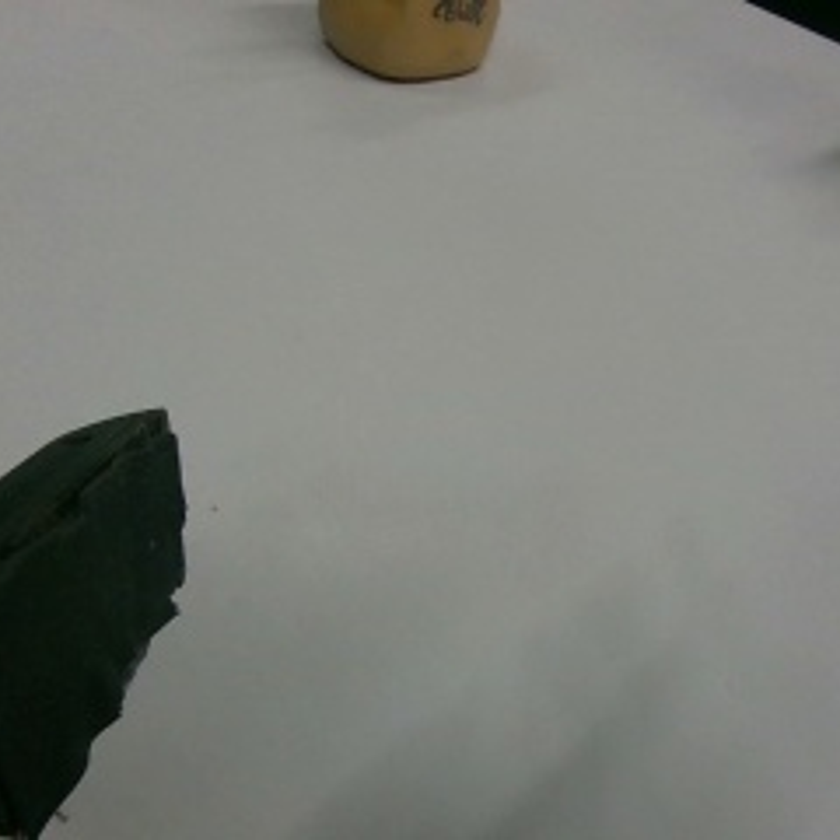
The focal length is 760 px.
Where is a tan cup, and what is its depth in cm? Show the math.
Location: (407, 40)
Opposite edges: (327, 40), (488, 40)
Apparent size = 488 - 327 = 161 px
Physical size ~ 7.4 cm
Depth = focal length * physical size / apparent size = 760 * 7.4 / 161 = 34.9 cm
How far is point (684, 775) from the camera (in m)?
0.14
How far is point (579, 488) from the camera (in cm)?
18.9
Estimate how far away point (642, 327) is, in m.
0.24
